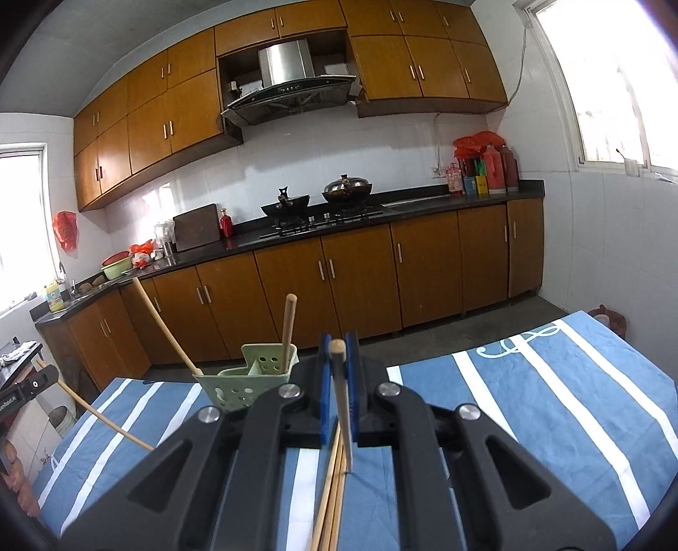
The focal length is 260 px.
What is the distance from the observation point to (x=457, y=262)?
1439 mm

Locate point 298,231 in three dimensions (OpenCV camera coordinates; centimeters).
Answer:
(-21.5, -24.6, 140.1)

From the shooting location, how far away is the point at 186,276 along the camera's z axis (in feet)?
4.531

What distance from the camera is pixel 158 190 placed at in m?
1.741

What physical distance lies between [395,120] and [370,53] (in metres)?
0.588

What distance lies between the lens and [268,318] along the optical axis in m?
1.492

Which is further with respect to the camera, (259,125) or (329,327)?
(259,125)

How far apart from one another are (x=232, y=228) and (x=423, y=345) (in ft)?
5.145

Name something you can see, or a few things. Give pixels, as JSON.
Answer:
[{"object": "chopstick", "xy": [340, 382]}]

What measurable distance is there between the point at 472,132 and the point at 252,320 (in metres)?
2.196

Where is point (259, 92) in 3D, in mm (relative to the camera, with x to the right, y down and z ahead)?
(-455, -1068, 1185)

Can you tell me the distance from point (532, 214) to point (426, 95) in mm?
1052

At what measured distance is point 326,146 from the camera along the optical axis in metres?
1.731

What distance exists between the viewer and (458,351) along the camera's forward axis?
1.300 m

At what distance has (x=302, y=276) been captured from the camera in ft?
4.656

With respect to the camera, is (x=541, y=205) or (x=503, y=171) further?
(x=503, y=171)

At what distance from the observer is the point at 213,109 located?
1270 mm

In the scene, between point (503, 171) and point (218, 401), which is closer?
point (218, 401)
